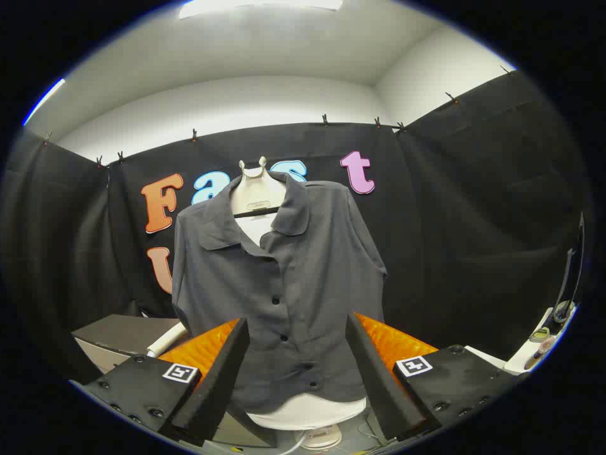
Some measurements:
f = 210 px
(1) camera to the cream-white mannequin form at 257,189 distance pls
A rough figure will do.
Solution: The estimated depth of the cream-white mannequin form at 257,189 from the camera is 46 cm.
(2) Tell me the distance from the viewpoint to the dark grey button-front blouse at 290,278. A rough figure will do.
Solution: The dark grey button-front blouse at 290,278 has a depth from the camera of 40 cm.
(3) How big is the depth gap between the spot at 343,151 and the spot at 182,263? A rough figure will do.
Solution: In this image, the spot at 343,151 is behind the spot at 182,263 by roughly 78 cm.
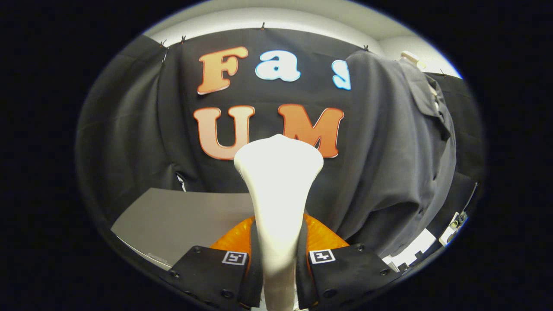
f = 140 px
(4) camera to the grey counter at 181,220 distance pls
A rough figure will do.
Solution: The estimated depth of the grey counter at 181,220 from the camera is 27 cm.
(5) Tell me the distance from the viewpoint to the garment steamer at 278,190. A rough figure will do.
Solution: The garment steamer at 278,190 has a depth from the camera of 12 cm.
